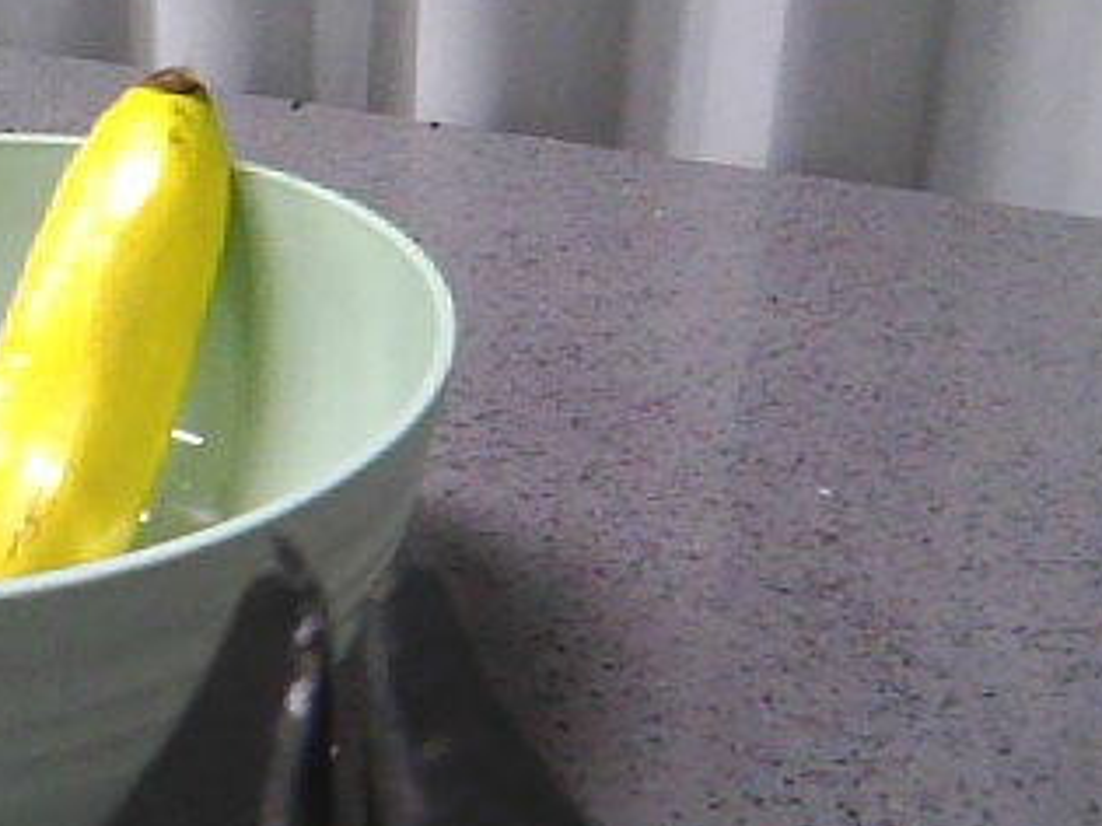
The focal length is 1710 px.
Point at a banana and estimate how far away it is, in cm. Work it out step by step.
Position in the image: (57, 446)
Edges: (5, 319), (179, 402)
Span in the image = √((179 − 5)² + (402 − 319)²) = 193 px
Physical span ≈ 4.1 cm
Distance = focal length × physical span ÷ span in the image = 1710 × 4.1 ÷ 193 = 36.3 cm
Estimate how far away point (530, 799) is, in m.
0.084
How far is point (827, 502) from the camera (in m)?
0.454
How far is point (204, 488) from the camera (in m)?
0.387
